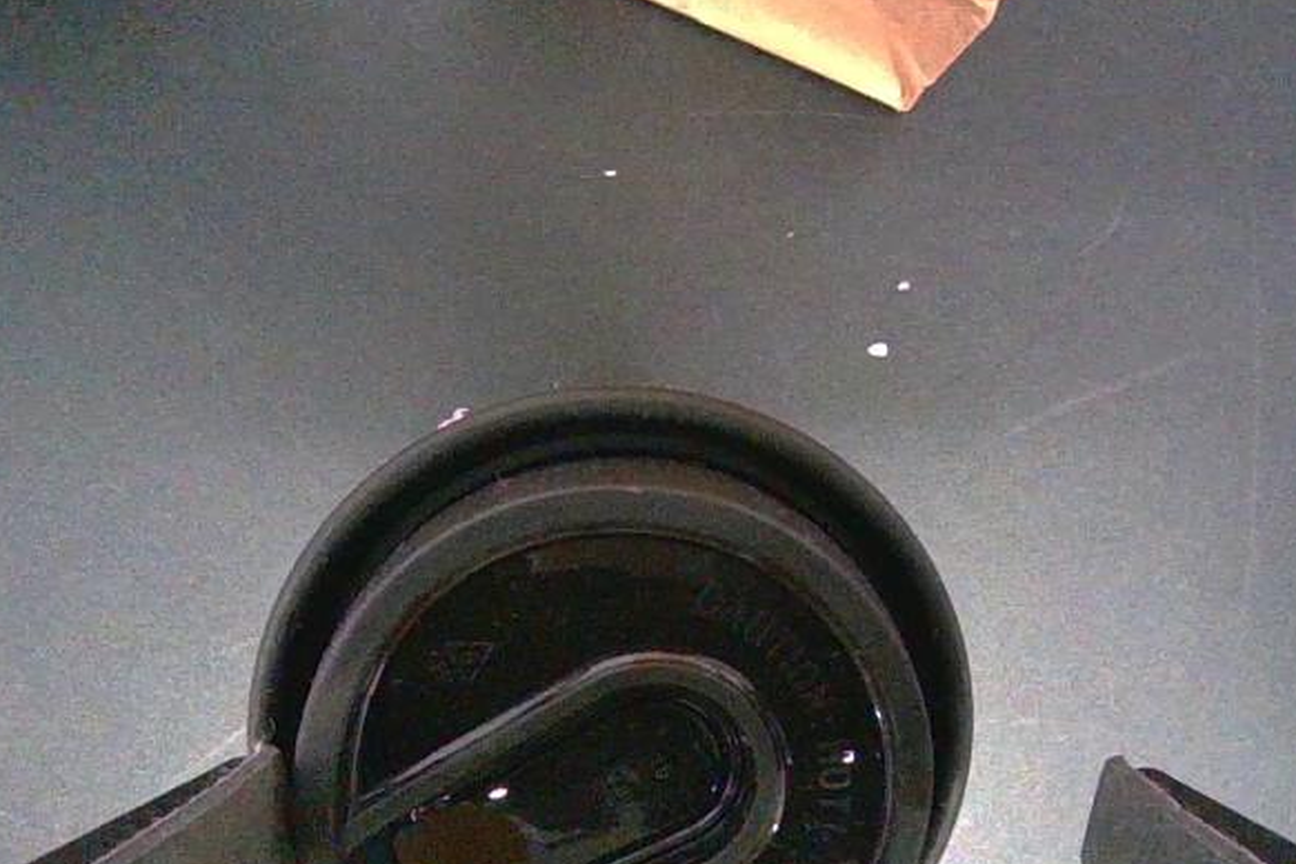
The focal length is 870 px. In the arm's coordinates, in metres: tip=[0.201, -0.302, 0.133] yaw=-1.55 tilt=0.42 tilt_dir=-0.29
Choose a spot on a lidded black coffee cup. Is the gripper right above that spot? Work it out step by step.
Lidded black coffee cup: at (619, 714)
Spot straight below the gripper: (687, 791)
Gap right in the picture: about -0.009 m
Gap up in the picture: about 0.009 m
Picture right, in the arm's axes = (cos(yaw), sin(yaw)) = (cos(-1.55), sin(-1.55)) = (0.021, -1.000)
Picture up, in the arm's axes = (-sin(yaw), cos(yaw)) = (1.000, 0.021)
Move = gap right * picture right + gap up * picture up = -0.009 * (0.021, -1.000) + 0.009 * (1.000, 0.021) = (0.009, 0.009) m
Target = tip + move = (0.201, -0.302) + (0.009, 0.009) = (0.210, -0.293) m
Length of the move = sqrt(0.009^2 + 0.009^2) = 0.013 m
Lined up (within 0.02 m)? 0.013 < 0.02, so yes
